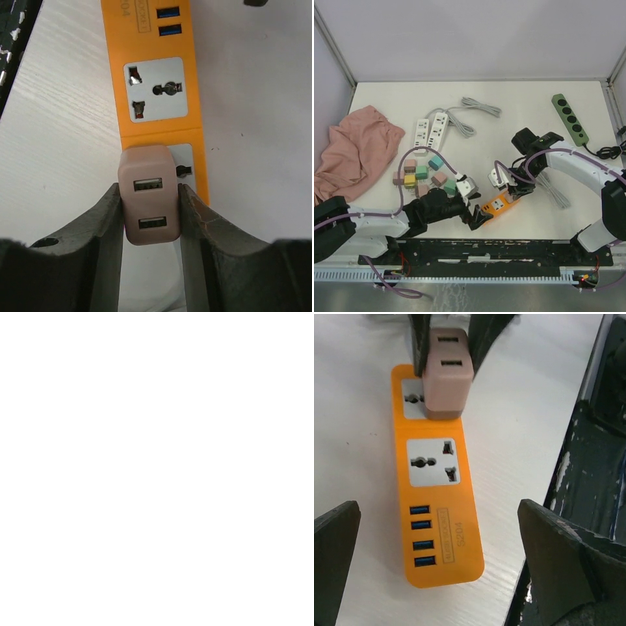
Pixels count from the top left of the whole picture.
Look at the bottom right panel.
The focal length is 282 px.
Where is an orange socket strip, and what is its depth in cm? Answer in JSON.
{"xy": [439, 483], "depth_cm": 18.6}
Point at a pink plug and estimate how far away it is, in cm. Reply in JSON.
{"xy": [446, 375], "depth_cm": 16.1}
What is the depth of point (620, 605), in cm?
6.5
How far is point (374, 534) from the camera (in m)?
0.207
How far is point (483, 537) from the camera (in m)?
0.225
